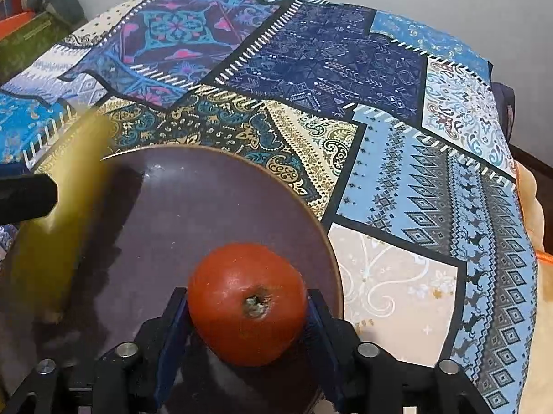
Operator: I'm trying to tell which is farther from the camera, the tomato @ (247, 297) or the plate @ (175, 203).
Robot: the plate
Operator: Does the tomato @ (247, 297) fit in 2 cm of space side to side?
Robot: no
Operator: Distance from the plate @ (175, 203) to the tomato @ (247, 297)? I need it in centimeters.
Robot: ~8.9 cm
